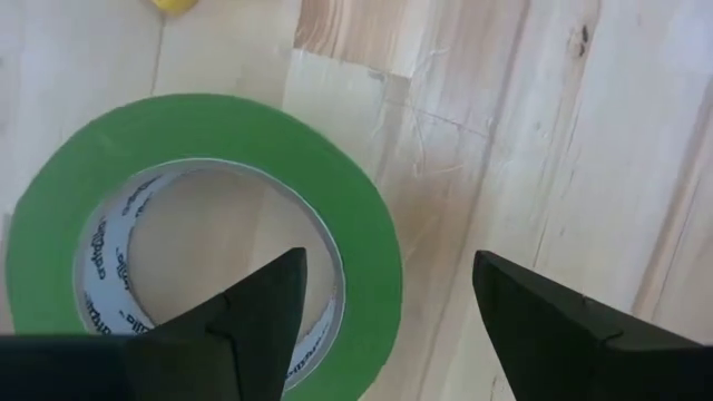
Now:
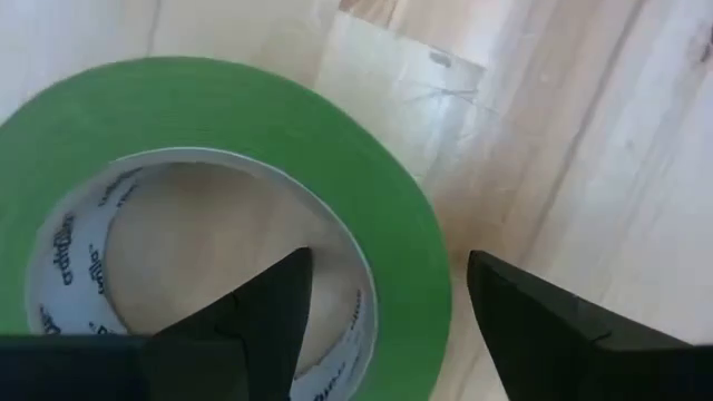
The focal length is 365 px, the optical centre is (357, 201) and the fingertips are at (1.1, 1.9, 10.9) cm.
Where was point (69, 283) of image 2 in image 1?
[103, 278]
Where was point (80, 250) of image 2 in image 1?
[110, 251]
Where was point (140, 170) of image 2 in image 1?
[153, 183]
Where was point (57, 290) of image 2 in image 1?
[95, 282]
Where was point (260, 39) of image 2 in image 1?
[234, 75]
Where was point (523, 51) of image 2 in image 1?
[439, 62]
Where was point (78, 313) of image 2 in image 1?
[111, 302]
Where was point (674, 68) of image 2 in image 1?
[560, 63]
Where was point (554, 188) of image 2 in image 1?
[482, 167]
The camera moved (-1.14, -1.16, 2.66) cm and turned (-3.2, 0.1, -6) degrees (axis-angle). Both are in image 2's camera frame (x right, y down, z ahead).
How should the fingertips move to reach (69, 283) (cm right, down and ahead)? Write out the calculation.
Same point in image 1: (103, 278)
Lens distortion: small
Corrected for the turn = (103, 278) rotated by (3.2, -0.1, 6) degrees = (99, 230)
Parallax in y = 230 - 283 = -53 px
Pixels from centre = 230 - 201 = 29 px
Depth = (focal length * move down - pixels from centre * move ahead) / parallax = (365 * (-1.16) - 29 * 2.66) / (-53) = (-423.4 - 77.14) / (-53) = -500.54 / (-53) = 9.4 cm
Right of the camera ≈ -7.6 cm
Down from the camera ≈ 2.1 cm
From the fingertips = (right, down, depth) - fingertips = (-7.6, 2.1, 9.4) - (1.1, 1.9, 10.9) = (-8.7, 0.2, -1.5) cm
Would closing now pinch that exact spot? no
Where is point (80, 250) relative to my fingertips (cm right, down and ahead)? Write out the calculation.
Same point in image 1: (110, 251)
Lens distortion: small
Corrected for the turn = (110, 251) rotated by (3.2, -0.1, 6) degrees = (107, 204)
Parallax in y = 204 - 250 = -46 px
Pixels from centre = 204 - 201 = 3 px
Depth = (focal length * move down - pixels from centre * move ahead) / parallax = (365 * (-1.16) - 3 * 2.66) / (-46) = (-423.4 - 7.98) / (-46) = -431.38 / (-46) = 9.4 cm
Right of the camera = (x - centre x) * depth / focal length = (80 - 357) * 9.4 / 365 = -7.1 cm
Down from the camera = (y - centre y) * depth / focal length = (250 - 201) * 9.4 / 365 = 1.3 cm
From the fingertips = (right, down, depth) - fingertips = (-7.1, 1.3, 9.4) - (1.1, 1.9, 10.9) = (-8.2, -0.6, -1.5) cm
Would closing now pinch that exact spot? no
